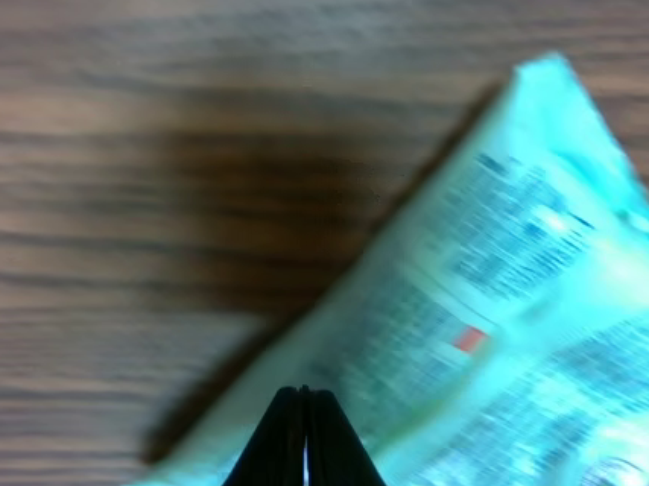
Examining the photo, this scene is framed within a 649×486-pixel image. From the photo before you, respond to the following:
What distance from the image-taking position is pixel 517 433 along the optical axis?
121 mm

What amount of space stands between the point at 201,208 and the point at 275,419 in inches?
2.02

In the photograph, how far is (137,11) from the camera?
0.324ft

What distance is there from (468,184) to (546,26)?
0.038 metres

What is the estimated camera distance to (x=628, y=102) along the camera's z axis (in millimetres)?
111

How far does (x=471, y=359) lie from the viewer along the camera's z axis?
114 mm

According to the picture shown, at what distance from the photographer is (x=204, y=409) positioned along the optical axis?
0.120 meters

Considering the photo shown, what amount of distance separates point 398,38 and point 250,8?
3.2cm

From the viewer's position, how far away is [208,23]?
10.0 cm

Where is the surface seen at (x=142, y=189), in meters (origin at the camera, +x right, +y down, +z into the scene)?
(-0.040, -0.012, 0.107)

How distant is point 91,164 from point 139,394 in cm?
5.5

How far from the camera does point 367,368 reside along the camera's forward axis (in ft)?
0.374

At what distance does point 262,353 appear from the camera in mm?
118

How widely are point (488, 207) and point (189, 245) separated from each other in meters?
0.066

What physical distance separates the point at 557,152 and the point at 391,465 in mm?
81

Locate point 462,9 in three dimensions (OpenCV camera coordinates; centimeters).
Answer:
(2.9, -4.9, 10.4)

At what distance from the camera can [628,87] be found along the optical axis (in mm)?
110

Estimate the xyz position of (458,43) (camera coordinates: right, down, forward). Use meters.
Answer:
(0.029, -0.043, 0.105)
